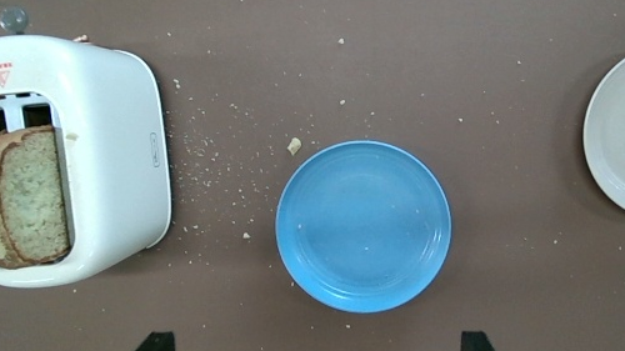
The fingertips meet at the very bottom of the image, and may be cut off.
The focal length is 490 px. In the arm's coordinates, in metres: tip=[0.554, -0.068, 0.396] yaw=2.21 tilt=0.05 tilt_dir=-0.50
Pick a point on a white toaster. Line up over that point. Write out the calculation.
White toaster: at (14, 81)
Going straight down, the gripper lands at: (358, 175)
Gap right in the image ≈ -0.285 m
Gap up in the image ≈ 0.106 m
Image right, in the arm's axes = (cos(yaw), sin(yaw)) = (cos(2.21), sin(2.21)) = (-0.597, 0.803)
Image up, in the arm's axes = (-sin(yaw), cos(yaw)) = (-0.803, -0.597)
Move = gap right · image right + gap up · image up = -0.285 · (-0.597, 0.803) + 0.106 · (-0.803, -0.597) = (0.085, -0.292) m
Goal = tip + move = (0.554, -0.068) + (0.085, -0.292) = (0.639, -0.360) m
Length of the move = √(0.085² + (-0.292)²) = 0.304 m
Already lined up (within 0.02 m)? 0.304 ≥ 0.02, so no
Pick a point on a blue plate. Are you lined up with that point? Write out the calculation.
Blue plate: at (364, 221)
Going straight down, the gripper lands at: (358, 175)
Gap right in the image ≈ 0.005 m
Gap up in the image ≈ -0.055 m
Image right, in the arm's axes = (cos(yaw), sin(yaw)) = (cos(2.21), sin(2.21)) = (-0.597, 0.803)
Image up, in the arm's axes = (-sin(yaw), cos(yaw)) = (-0.803, -0.597)
Move = gap right · image right + gap up · image up = 0.005 · (-0.597, 0.803) + (-0.055) · (-0.803, -0.597) = (0.041, 0.037) m
Goal = tip + move = (0.554, -0.068) + (0.041, 0.037) = (0.595, -0.031) m
Length of the move = √(0.041² + 0.037²) = 0.055 m
Lined up (within 0.02 m)? 0.055 ≥ 0.02, so no
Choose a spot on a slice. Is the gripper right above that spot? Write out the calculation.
Slice: at (19, 206)
Going straight down, the gripper lands at: (358, 175)
Gap right in the image ≈ -0.253 m
Gap up in the image ≈ 0.008 m (measured parallel to the ground, though from here the point appears below the landing spot)
Image right, in the arm's axes = (cos(yaw), sin(yaw)) = (cos(2.21), sin(2.21)) = (-0.597, 0.803)
Image up, in the arm's axes = (-sin(yaw), cos(yaw)) = (-0.803, -0.597)
Move = gap right · image right + gap up · image up = -0.253 · (-0.597, 0.803) + 0.008 · (-0.803, -0.597) = (0.145, -0.208) m
Goal = tip + move = (0.554, -0.068) + (0.145, -0.208) = (0.699, -0.276) m
Length of the move = √(0.145² + (-0.208)²) = 0.254 m
Lined up (within 0.02 m)? 0.254 ≥ 0.02, so no
